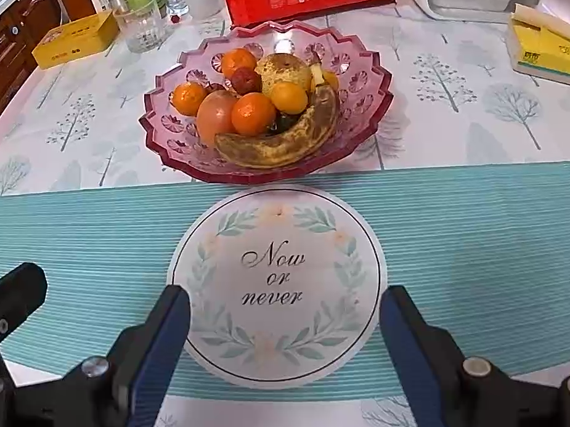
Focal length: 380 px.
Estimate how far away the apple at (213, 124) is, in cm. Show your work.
Actual size: about 6.2 cm
Opposite edges: (211, 146), (218, 89)
Size in pixels = sqrt((218 - 211)^2 + (146 - 89)^2) = 57 px
Distance = focal length * actual size / size in pixels = 380 * 6.2 / 57 = 41.3 cm
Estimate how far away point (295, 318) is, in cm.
31.2
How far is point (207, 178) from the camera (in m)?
0.33
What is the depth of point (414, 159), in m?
0.40
